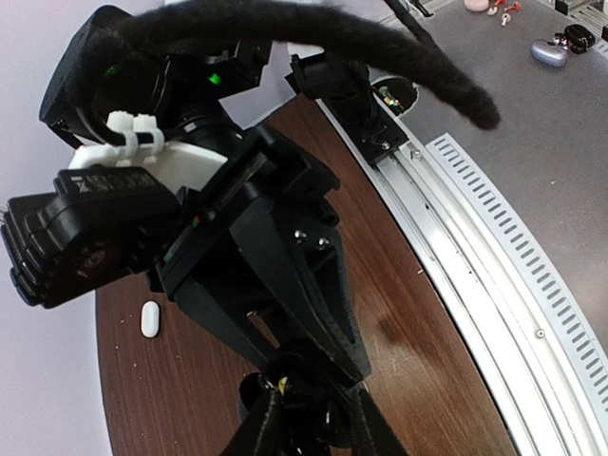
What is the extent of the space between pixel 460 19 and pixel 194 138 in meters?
0.581

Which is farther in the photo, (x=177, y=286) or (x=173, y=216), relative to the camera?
(x=177, y=286)

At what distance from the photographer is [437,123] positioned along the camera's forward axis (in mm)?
412

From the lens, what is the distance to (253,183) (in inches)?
4.88

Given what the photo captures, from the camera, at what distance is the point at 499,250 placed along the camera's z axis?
1.042 ft

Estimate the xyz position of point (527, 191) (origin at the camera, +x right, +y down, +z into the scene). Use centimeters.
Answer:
(25.8, -5.6, 32.1)

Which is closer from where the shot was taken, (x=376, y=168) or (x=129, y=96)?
(x=129, y=96)

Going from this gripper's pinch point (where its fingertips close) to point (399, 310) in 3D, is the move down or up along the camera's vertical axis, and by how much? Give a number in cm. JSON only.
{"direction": "down", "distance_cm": 2.9}

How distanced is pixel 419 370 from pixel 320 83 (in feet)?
1.171

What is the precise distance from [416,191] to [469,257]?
0.115 meters

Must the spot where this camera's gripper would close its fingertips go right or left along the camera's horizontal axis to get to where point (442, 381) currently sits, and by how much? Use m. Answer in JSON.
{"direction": "right", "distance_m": 0.138}

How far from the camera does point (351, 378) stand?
4.51 inches

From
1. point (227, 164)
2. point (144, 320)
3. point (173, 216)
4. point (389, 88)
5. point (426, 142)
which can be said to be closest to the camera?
point (173, 216)

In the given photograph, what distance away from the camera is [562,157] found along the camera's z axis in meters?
0.308

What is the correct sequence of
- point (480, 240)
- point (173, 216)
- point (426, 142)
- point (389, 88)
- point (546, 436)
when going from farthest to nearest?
point (389, 88) → point (426, 142) → point (480, 240) → point (546, 436) → point (173, 216)

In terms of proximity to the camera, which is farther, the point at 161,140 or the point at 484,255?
the point at 484,255

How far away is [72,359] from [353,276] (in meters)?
0.668

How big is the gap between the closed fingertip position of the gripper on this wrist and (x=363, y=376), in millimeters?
29

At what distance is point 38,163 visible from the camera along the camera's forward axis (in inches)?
19.94

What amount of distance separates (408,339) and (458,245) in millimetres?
122

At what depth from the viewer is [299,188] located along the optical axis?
140 millimetres

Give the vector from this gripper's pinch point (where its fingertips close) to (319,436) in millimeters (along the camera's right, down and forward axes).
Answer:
(1, 16, 3)

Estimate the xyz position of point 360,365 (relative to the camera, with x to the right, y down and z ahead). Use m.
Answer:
(0.019, 0.050, 0.118)

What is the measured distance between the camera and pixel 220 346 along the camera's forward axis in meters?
0.447

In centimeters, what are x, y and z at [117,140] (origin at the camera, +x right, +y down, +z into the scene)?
(-5.8, -2.9, 8.0)

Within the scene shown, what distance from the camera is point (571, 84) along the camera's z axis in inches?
12.74

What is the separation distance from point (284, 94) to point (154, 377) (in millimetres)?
593
